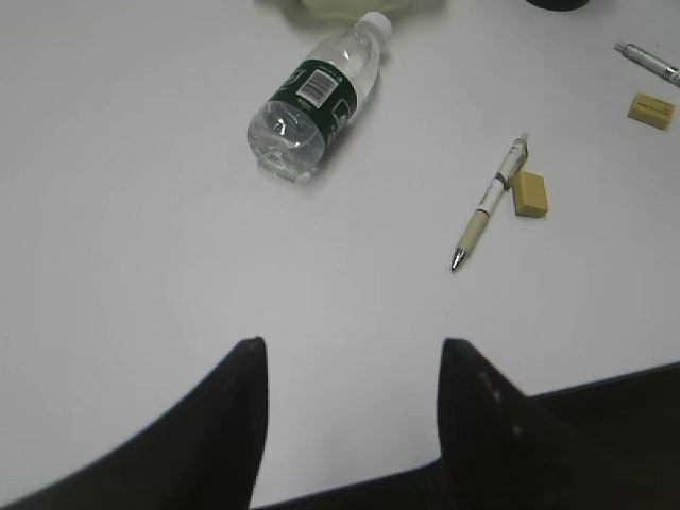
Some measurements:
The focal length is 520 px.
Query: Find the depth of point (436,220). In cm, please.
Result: About 40.0 cm
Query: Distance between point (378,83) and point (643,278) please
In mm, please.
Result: About 268 mm
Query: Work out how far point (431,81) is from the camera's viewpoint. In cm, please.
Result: About 47.8 cm
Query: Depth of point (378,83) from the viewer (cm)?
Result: About 47.7 cm
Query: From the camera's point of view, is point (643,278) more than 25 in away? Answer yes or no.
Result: No
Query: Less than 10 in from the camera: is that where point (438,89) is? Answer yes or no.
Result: No
